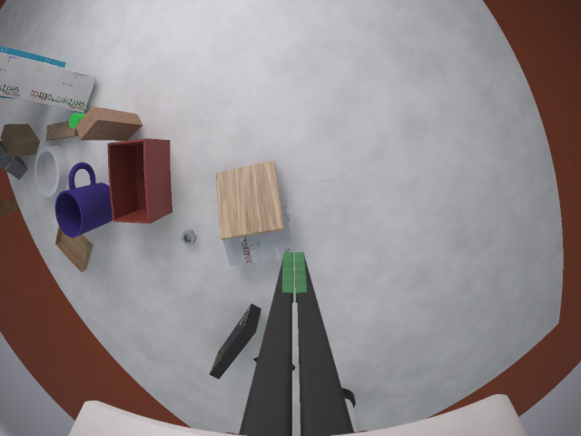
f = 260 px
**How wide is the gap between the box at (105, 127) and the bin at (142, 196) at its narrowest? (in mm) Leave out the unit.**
13

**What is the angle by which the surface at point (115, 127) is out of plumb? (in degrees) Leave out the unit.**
0

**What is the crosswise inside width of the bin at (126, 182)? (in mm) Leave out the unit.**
57

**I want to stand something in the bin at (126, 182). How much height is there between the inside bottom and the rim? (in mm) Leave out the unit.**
61

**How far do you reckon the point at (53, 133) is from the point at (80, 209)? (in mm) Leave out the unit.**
205

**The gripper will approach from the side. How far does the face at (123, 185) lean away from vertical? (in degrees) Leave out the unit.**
0

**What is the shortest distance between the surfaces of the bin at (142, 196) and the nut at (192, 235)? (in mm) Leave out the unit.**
33

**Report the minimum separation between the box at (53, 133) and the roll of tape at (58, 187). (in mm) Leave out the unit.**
11

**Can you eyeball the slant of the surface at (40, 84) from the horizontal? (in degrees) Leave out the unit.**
57

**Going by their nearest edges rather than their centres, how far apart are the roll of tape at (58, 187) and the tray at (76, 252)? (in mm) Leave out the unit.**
45

